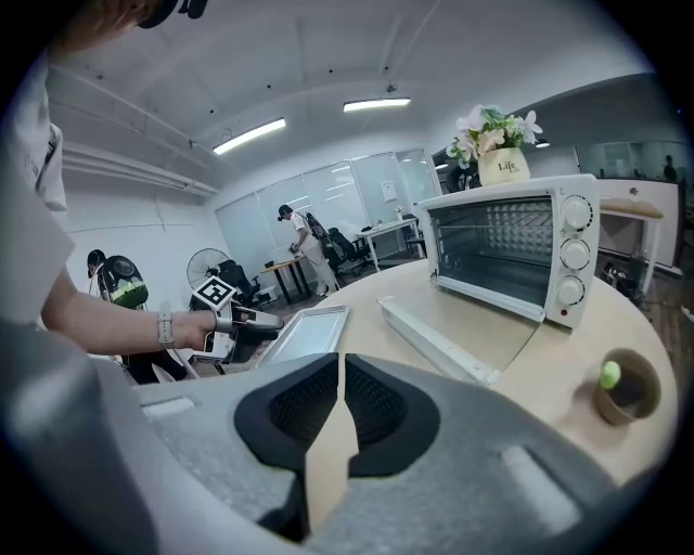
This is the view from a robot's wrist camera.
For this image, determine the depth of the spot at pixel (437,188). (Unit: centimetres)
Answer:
around 368.4 cm
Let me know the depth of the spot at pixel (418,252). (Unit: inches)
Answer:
around 131.8 in
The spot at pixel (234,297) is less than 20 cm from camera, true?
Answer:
nope
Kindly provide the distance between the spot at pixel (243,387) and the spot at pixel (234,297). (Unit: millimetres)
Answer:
around 318 mm
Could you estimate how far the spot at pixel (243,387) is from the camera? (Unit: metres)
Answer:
around 0.058 m
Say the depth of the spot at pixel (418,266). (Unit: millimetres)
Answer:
around 715 mm
